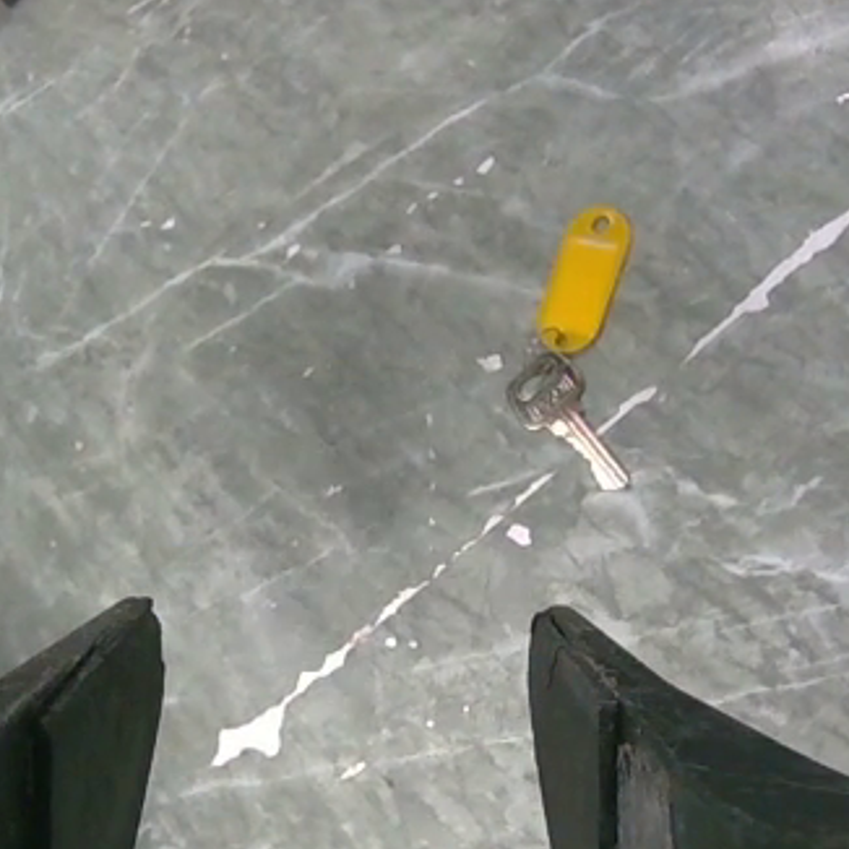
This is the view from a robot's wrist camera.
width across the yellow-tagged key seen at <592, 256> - 0.9 inches
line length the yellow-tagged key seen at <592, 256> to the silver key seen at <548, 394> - 1.8 inches
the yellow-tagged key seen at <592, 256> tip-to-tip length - 1.9 inches
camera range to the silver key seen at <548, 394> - 13.2 inches
